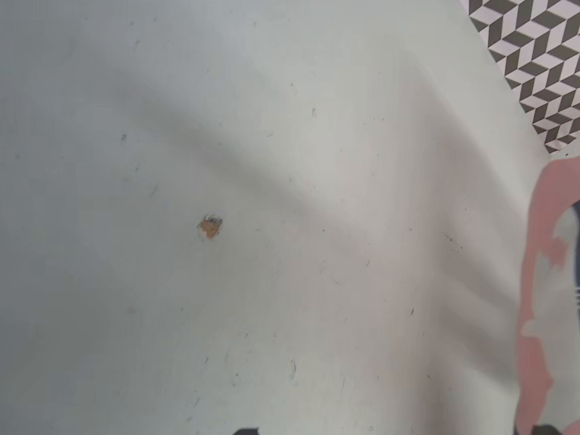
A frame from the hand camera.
> how far behind pixel 163,308, depth-wise, is pixel 396,291, in cm? A rough figure will do. Number only.
8
> How far back from the lens is pixel 127,221, in cm? A rough figure will do. Number only.
15
> Can you tell me which is farther away, pixel 63,121 or pixel 556,88?
pixel 556,88
> Can you tell how far pixel 438,323 is from the camera, in cm? A rough figure will do. Number only.
25
> please estimate depth for pixel 208,182
Give it in cm. A rough figure will do. Number only.
17
